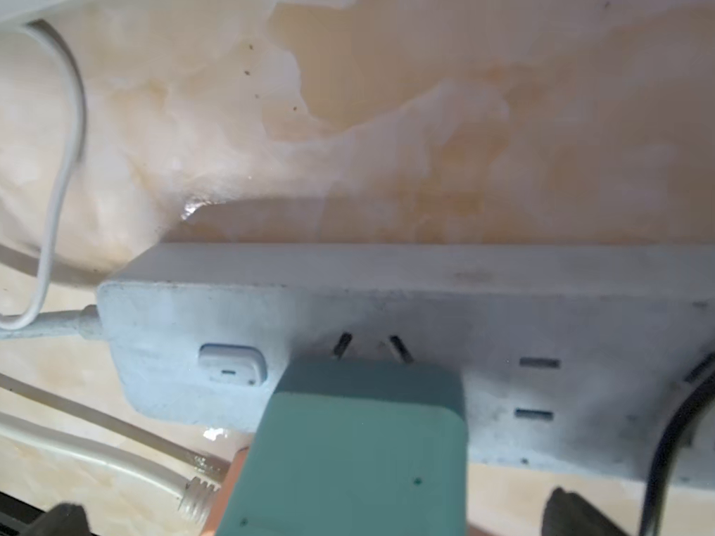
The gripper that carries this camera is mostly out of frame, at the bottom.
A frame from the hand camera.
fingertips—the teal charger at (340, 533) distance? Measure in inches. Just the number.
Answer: 0.9
